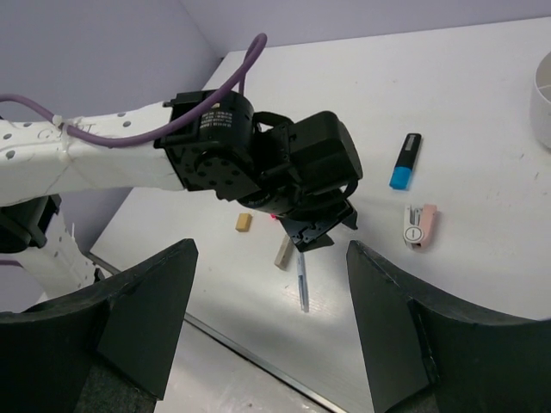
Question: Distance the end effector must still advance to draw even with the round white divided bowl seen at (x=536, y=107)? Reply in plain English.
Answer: Still 28.0 cm.

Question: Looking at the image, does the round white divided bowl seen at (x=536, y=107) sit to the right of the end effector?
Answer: yep

